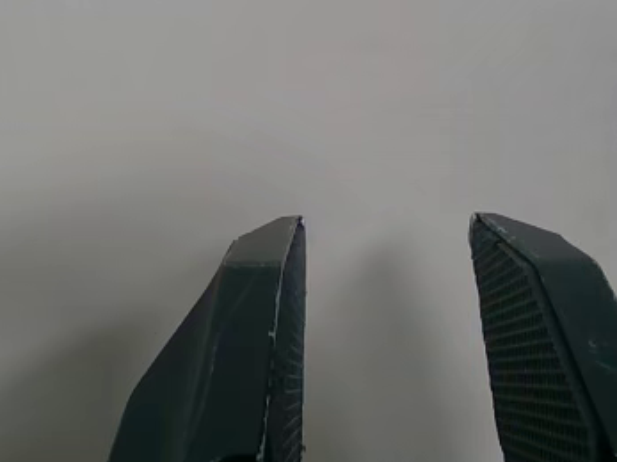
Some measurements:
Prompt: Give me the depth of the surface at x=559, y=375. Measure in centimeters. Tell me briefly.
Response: The camera is separated from the surface at x=559, y=375 by 6.5 centimeters.

